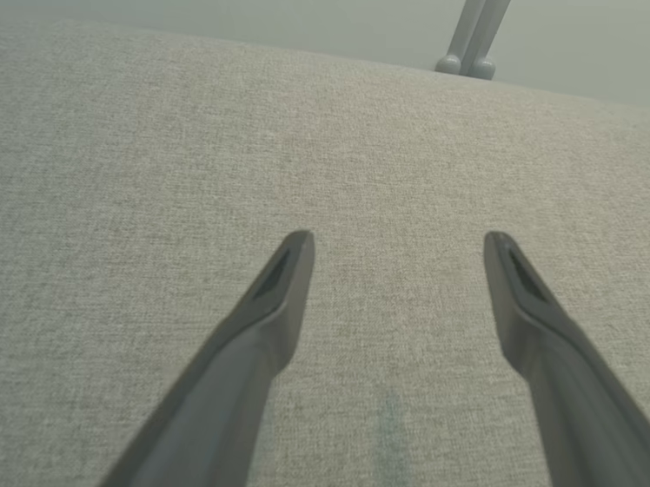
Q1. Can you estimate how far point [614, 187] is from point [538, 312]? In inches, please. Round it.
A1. I'd say 9 in.

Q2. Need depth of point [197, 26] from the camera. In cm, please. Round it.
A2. Depth: 52 cm.

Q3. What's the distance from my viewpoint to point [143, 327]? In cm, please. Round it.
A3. Close to 16 cm.

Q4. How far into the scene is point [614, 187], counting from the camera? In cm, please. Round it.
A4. Somewhere near 25 cm.

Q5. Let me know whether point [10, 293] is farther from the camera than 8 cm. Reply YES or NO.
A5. YES

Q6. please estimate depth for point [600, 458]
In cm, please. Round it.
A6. Maybe 6 cm.

